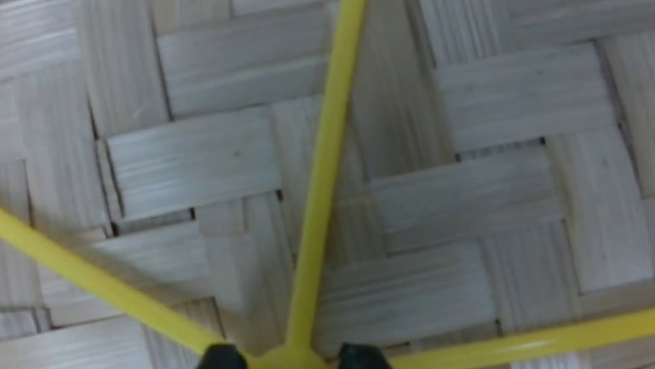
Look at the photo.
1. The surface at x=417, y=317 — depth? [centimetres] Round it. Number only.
13
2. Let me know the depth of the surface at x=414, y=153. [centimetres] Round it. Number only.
13
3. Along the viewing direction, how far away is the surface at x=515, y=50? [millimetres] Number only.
130
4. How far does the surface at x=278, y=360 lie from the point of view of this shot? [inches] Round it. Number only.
4
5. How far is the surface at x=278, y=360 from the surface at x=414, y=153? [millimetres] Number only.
41
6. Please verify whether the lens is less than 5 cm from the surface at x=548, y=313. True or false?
false
